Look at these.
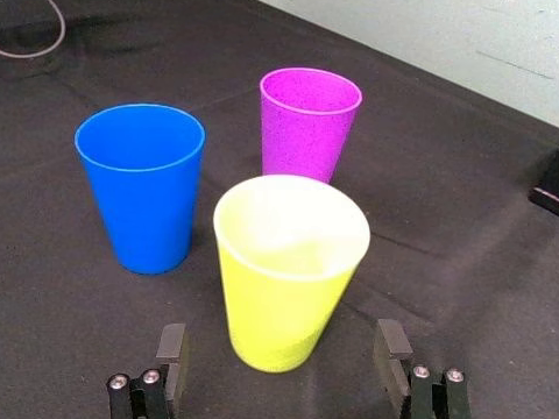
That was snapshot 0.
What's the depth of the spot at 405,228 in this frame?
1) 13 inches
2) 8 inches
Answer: 1) 13 inches
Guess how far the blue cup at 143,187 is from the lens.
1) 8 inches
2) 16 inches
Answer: 1) 8 inches
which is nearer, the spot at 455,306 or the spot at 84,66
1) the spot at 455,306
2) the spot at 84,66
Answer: 1) the spot at 455,306
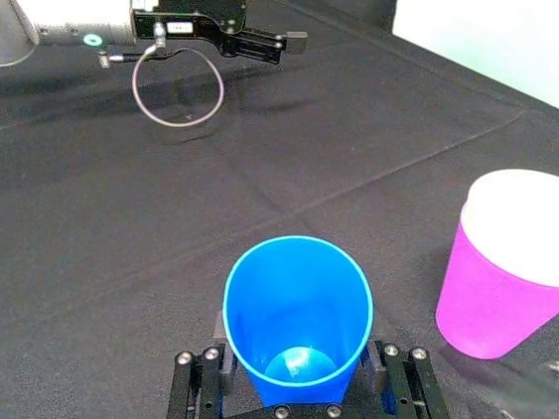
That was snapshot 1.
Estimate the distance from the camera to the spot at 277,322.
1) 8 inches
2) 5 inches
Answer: 1) 8 inches
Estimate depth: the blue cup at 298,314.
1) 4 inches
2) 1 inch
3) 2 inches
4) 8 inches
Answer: 4) 8 inches
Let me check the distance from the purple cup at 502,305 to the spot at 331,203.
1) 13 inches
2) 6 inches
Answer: 2) 6 inches
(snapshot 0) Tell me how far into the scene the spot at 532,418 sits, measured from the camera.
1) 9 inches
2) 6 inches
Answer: 1) 9 inches
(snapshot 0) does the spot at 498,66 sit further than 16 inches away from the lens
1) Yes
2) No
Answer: 1) Yes
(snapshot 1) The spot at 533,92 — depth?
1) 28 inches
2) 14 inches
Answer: 1) 28 inches
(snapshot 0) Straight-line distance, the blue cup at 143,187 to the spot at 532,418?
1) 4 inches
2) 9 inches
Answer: 2) 9 inches
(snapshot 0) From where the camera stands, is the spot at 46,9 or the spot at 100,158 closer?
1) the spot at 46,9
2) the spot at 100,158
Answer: 2) the spot at 100,158
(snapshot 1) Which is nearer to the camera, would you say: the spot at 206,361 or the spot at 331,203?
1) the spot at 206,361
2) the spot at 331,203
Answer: 1) the spot at 206,361
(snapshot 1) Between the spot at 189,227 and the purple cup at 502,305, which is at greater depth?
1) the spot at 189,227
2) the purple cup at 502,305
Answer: 1) the spot at 189,227
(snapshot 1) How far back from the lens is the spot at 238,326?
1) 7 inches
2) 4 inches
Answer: 1) 7 inches
